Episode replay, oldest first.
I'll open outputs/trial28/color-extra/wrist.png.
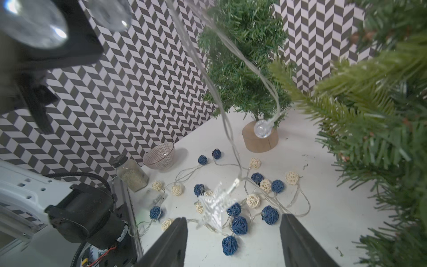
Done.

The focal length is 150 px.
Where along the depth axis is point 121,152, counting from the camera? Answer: 0.613m
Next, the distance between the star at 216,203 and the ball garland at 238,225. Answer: 0.079m
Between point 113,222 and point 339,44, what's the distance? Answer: 0.780m
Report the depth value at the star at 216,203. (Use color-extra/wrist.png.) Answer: 0.354m
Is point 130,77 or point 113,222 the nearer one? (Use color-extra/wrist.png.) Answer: point 113,222
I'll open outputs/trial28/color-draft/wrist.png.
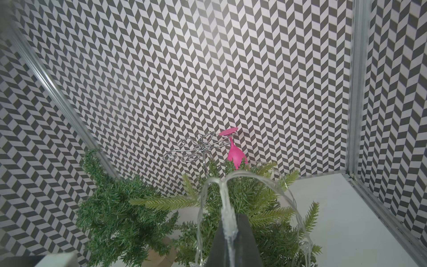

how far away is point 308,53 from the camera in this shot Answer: 0.485m
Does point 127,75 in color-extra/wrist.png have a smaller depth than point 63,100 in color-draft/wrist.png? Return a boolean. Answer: true
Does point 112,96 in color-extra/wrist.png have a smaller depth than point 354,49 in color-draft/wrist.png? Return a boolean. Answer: false
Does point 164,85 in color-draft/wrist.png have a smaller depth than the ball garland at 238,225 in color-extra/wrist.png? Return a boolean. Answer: false
